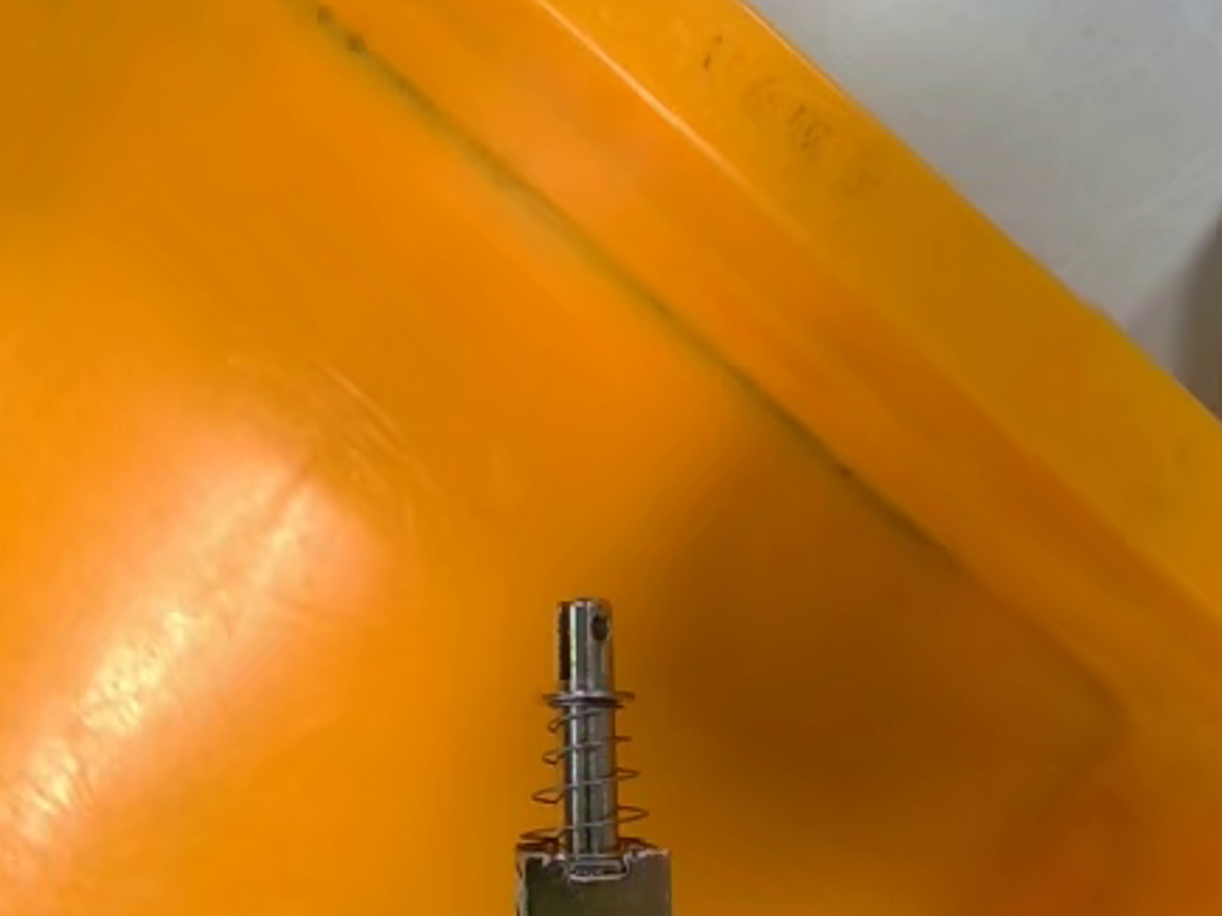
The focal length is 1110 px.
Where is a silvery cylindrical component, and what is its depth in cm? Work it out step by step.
Location: (588, 698)
Opposite edges: (585, 599), (585, 855)
Apparent size = 855 − 599 = 256 px
True size ≈ 2.5 cm
Distance = focal length × true size / apparent size = 1110 × 2.5 / 256 = 10.8 cm
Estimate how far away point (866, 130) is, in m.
0.12
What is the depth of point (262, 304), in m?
0.18
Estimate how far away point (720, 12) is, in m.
0.11
